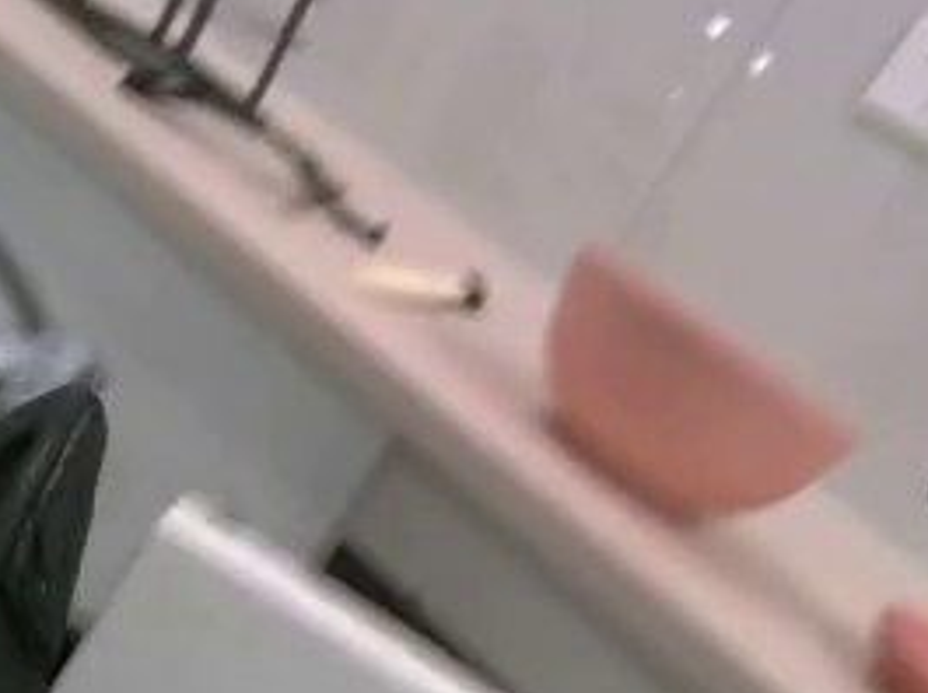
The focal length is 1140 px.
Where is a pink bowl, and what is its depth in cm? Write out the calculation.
Pixel: (681, 414)
Opposite edges: (552, 324), (789, 492)
Size in the image = √((789 - 552)² + (492 - 324)²) = 291 px
True size ≈ 11.8 cm
Depth = focal length · true size / size in the image = 1140 · 11.8 / 291 = 46.2 cm
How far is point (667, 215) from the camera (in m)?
0.993
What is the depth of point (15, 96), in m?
0.508
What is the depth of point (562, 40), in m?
1.042
